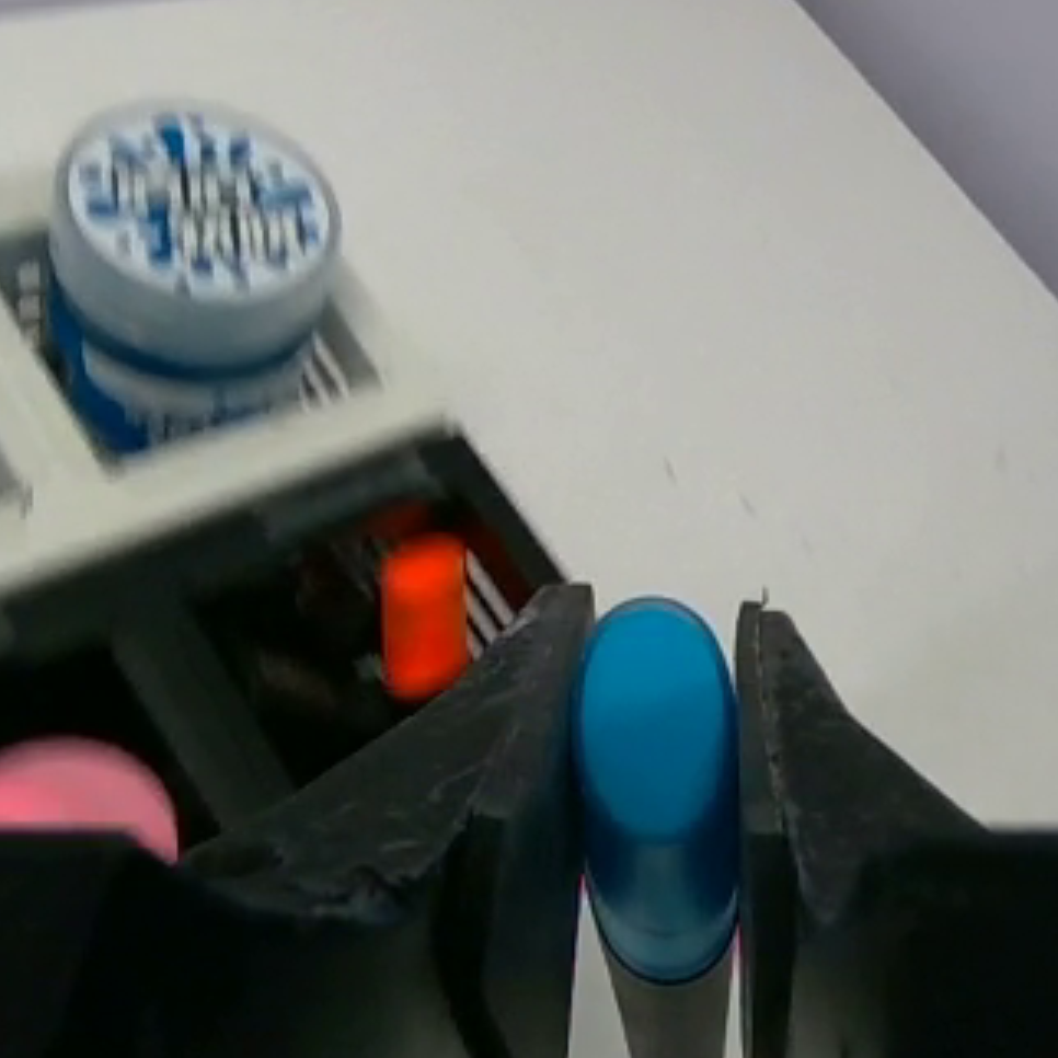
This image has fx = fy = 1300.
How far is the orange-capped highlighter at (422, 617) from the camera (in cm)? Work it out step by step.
Real span ≈ 2.1 cm
Edges: (382, 617), (464, 617)
Apparent span = 464 - 382 = 82 px
Distance = focal length × real span / apparent span = 1300 × 2.1 / 82 = 33.3 cm
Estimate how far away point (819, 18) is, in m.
0.807
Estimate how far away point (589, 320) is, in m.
0.559
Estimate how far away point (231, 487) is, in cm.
30.2
